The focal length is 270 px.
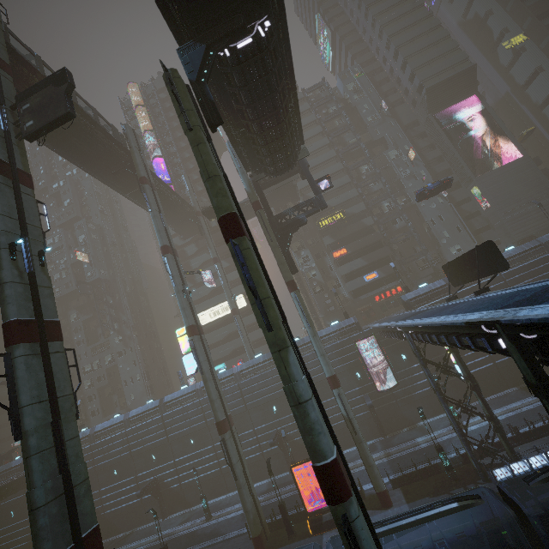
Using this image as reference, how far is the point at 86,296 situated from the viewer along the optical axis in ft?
202

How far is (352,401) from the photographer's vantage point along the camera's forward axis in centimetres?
3406

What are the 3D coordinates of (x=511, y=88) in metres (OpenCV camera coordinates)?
(54.92, -43.00, 63.56)

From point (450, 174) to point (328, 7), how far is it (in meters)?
49.3

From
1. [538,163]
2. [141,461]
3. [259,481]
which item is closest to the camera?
[259,481]

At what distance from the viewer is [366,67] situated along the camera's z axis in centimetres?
5856

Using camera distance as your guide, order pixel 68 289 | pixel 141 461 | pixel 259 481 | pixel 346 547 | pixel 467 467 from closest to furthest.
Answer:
pixel 346 547 < pixel 467 467 < pixel 259 481 < pixel 141 461 < pixel 68 289

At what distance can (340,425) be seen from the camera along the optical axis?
3381 cm

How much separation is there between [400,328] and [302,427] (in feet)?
59.3

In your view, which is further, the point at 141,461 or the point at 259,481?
the point at 141,461

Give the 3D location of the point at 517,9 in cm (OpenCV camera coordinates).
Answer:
(5155, -5628, 5819)

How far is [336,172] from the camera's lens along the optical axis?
5084 centimetres

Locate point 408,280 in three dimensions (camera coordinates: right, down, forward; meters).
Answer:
(22.21, 0.92, 45.41)

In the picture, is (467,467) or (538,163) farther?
(538,163)

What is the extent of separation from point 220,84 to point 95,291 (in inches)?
2370

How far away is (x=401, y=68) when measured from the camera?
52.7m

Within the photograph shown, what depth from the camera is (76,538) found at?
10.4m

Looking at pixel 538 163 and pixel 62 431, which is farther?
pixel 538 163

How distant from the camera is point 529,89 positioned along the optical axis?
5991 cm

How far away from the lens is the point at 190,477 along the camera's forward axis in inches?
1422

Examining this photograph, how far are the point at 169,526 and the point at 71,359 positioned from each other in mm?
42589

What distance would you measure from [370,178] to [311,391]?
160ft

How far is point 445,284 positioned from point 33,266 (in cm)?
4007
